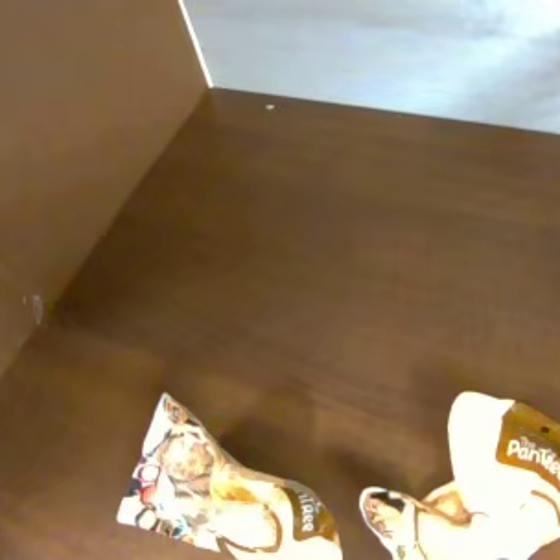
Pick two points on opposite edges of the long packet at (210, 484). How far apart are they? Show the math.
Actual size ~ 18.1 cm
Edge pixels: (140, 457), (338, 534)
Size in pixels = sqrt((338 - 140)**2 + (534 - 457)**2) = 212 px
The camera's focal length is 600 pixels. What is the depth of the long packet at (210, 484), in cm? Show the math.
Distance from the camera = focal length * actual size / size in pixels = 600 * 18.1 / 212 = 51.2 cm
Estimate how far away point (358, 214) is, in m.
0.70
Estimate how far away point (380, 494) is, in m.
0.45
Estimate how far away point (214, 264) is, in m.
0.69
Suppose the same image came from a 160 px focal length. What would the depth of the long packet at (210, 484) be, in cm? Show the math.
Distance from the camera = focal length * actual size / size in pixels = 160 * 18.1 / 212 = 13.7 cm
